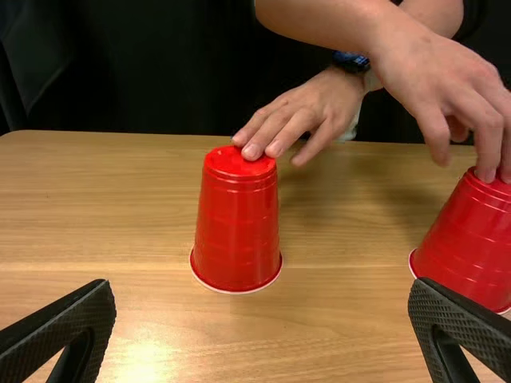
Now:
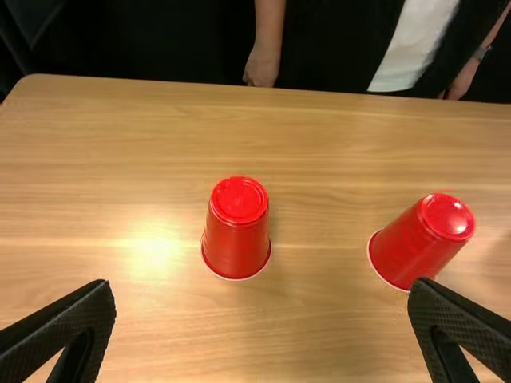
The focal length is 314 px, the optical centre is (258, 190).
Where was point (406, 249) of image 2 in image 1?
[466, 239]
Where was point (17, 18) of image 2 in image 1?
[20, 84]
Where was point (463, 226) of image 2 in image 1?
out of view
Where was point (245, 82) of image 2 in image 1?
hidden
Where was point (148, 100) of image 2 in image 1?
[137, 144]
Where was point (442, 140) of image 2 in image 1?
[456, 171]
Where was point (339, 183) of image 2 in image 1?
[355, 206]
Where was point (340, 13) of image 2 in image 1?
[328, 65]
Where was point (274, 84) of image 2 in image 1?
hidden
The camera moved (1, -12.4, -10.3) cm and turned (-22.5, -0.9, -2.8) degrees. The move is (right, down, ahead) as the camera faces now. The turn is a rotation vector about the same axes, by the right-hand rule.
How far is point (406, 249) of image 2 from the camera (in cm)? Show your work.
In image 1: (466, 239)
Lens distortion: small
With the camera's turn undone = (466, 239) rotated by (22.5, 0.9, 2.8) degrees = (476, 124)
Shift in y = 124 - 249 = -125 px
Pixels from centre = 124 - 190 = -66 px
Depth = (focal length × move down - pixels from centre × move ahead) / shift = (314 × (-12.4) - (-66) × (-10.3)) / (-125) = (-3893.6 - 679.8) / (-125) = -4573.4 / (-125) = 36.6 cm
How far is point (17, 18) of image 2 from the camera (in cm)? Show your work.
In image 1: (20, 84)
Lens distortion: small
With the camera's turn undone = (20, 84) rotated by (22.5, 0.9, 2.8) degrees = (-24, -98)
Shift in y = -98 - 18 = -116 px
Pixels from centre = -98 - 190 = -288 px
Depth = (focal length × move down - pixels from centre × move ahead) / shift = (314 × (-12.4) - (-288) × (-10.3)) / (-116) = (-3893.6 - 2966.4) / (-116) = -6860 / (-116) = 59.1 cm
